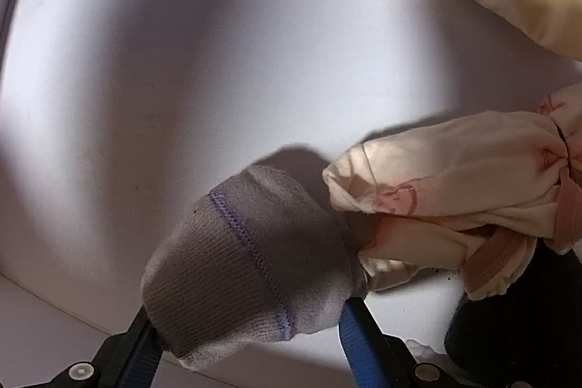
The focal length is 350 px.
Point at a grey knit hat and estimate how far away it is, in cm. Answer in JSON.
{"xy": [256, 264], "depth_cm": 10.9}
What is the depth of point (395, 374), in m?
0.074
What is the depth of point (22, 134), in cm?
19.1
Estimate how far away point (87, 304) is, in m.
0.195
